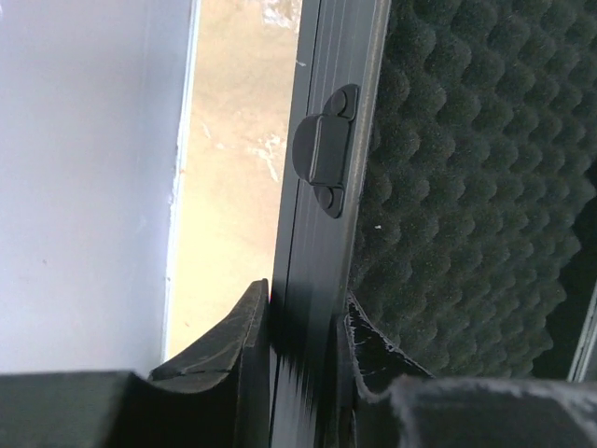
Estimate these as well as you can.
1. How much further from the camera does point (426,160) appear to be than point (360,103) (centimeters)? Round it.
10 cm
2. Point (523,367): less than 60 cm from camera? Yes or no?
yes
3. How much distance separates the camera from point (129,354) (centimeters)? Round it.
38 cm
